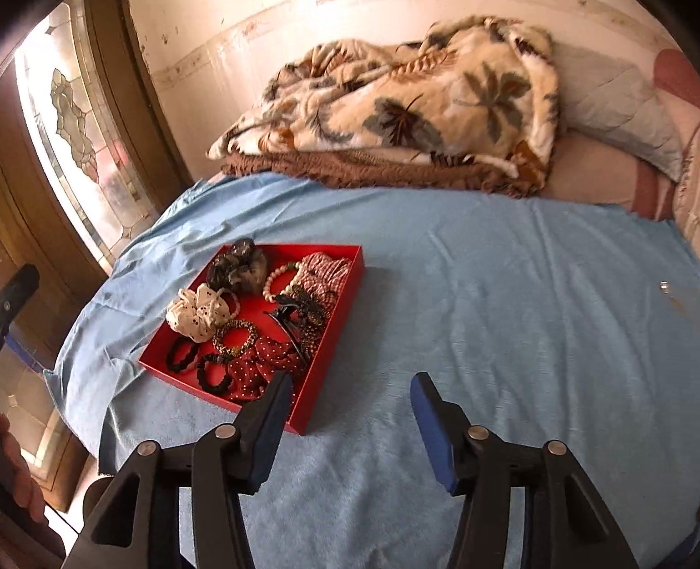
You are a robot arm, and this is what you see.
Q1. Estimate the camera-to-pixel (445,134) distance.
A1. Pixel (445,134) sits about 427 mm away.

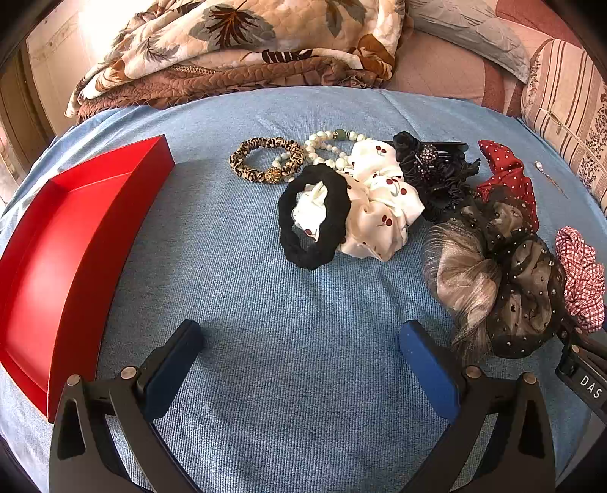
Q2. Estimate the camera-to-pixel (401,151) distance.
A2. Pixel (401,151) sits about 114 mm away.

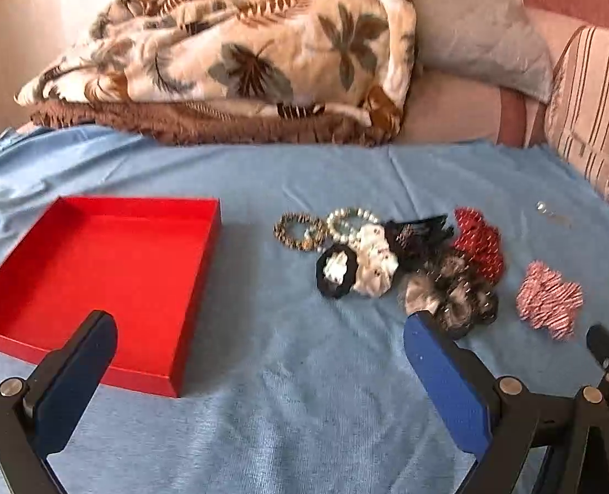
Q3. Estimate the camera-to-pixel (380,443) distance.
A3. Pixel (380,443) sits about 213 mm away.

